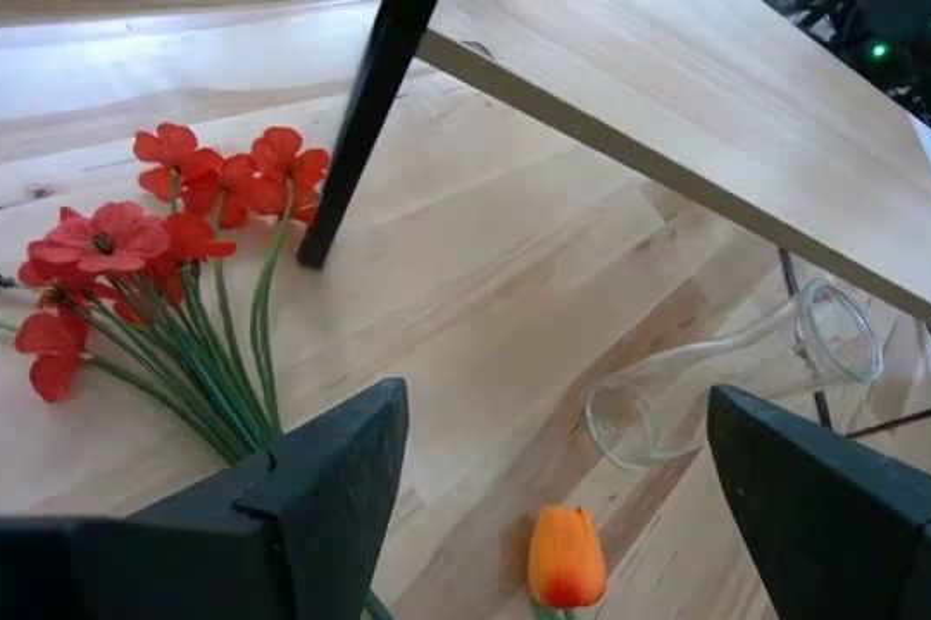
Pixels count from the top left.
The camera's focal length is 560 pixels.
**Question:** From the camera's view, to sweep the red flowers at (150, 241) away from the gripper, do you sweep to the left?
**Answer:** yes

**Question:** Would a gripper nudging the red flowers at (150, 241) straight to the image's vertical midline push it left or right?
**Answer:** right

